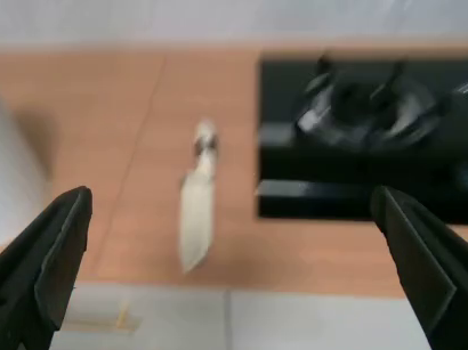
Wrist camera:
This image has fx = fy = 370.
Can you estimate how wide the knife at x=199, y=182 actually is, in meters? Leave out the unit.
0.040

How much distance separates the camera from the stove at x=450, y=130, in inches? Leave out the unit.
20.4

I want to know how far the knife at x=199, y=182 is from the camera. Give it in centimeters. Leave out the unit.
47.8

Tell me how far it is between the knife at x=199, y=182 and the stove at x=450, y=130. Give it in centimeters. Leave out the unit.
36.5

